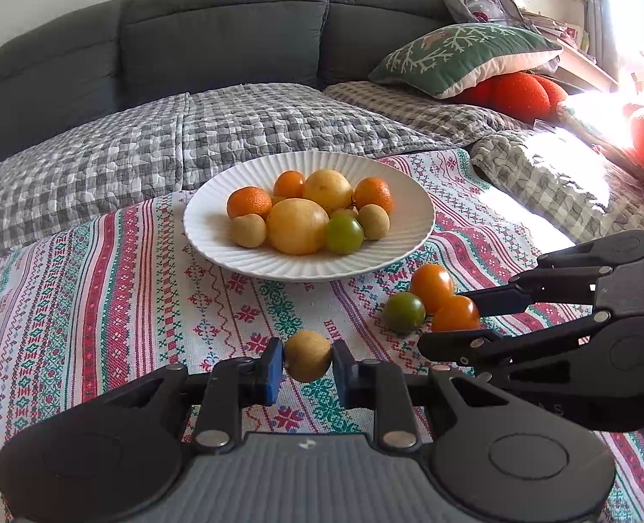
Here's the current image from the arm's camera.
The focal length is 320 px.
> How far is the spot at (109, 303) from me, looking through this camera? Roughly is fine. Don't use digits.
twenty-one centimetres
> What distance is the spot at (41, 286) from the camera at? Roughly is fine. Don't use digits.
twenty-two centimetres
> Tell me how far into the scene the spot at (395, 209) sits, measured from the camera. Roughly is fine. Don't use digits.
twenty-eight centimetres
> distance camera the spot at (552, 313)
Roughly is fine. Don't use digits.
twenty centimetres
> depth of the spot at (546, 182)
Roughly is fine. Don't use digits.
thirty-three centimetres
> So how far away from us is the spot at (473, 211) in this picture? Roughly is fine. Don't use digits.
thirty-two centimetres
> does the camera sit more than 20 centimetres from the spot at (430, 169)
yes
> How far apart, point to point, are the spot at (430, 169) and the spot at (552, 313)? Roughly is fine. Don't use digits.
twenty-four centimetres
